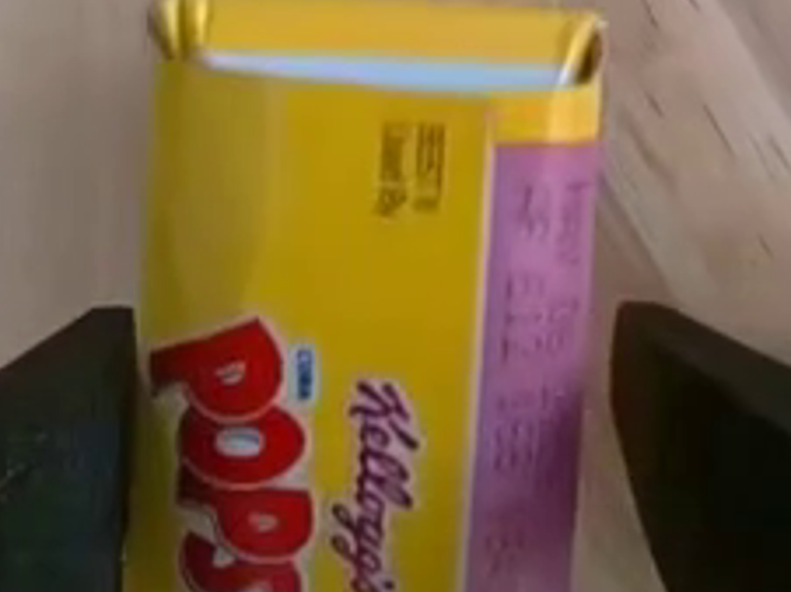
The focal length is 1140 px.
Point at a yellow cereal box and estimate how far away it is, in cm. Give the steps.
Pixel: (372, 152)
Opposite edges: (145, 382), (579, 406)
Span in the image = sqrt((579 - 145)**2 + (406 - 382)**2) = 435 px
Real span ~ 3.6 cm
Distance = focal length * real span / span in the image = 1140 * 3.6 / 435 = 9.4 cm
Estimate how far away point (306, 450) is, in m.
0.090
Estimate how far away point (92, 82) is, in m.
0.217
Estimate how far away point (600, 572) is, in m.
0.379
